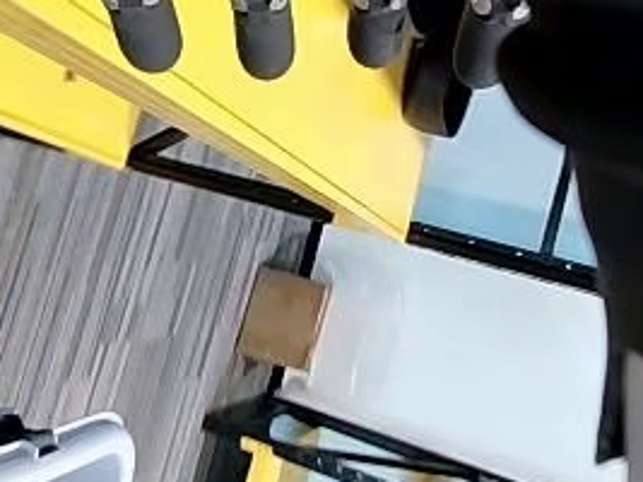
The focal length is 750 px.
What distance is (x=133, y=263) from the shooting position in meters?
1.06

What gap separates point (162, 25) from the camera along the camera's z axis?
0.17 metres

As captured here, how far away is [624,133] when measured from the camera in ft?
0.18

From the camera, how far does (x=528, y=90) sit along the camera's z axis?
6.5cm
